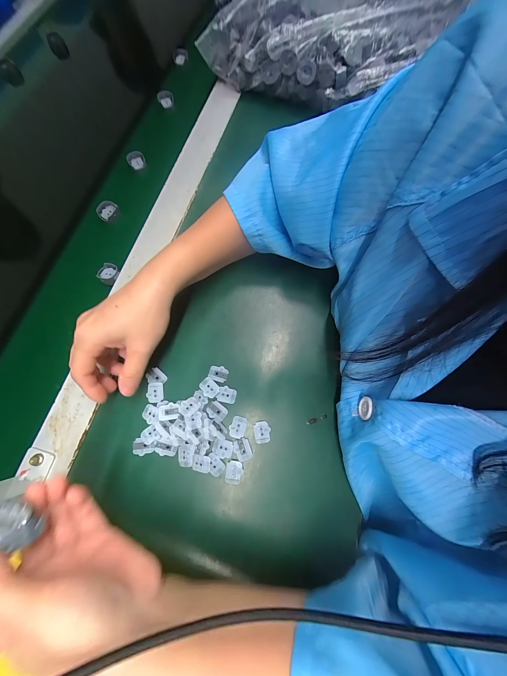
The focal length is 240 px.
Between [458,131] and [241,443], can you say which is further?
[241,443]

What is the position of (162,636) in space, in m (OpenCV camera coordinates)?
(-0.051, 0.169, 0.134)

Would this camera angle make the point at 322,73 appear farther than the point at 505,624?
Yes

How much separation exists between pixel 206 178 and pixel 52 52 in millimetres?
491

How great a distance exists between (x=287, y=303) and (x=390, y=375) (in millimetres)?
142

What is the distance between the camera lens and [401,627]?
0.134 m

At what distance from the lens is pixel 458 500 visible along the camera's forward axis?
6.85 inches

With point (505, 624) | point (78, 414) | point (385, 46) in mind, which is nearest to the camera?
point (505, 624)

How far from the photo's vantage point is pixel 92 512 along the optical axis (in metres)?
0.190

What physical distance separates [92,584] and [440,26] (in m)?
0.699

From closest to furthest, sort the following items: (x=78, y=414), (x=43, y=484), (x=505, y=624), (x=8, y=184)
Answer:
(x=505, y=624) → (x=43, y=484) → (x=78, y=414) → (x=8, y=184)

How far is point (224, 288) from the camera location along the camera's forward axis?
11.62 inches

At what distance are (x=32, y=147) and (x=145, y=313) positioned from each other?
86.7cm

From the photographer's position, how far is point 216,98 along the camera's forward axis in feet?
1.217

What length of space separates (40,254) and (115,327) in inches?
41.77

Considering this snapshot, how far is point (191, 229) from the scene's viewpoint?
24.4 centimetres

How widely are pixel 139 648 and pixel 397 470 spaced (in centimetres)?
19.5

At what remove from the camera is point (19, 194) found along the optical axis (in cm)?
75.6

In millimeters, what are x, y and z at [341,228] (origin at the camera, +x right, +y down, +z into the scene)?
(82, -102, 220)

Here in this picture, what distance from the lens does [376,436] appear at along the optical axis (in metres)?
0.188

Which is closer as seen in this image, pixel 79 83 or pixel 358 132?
pixel 358 132

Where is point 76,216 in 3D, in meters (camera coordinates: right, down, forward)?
(-0.660, -0.451, 0.883)

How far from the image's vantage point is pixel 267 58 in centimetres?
35.0
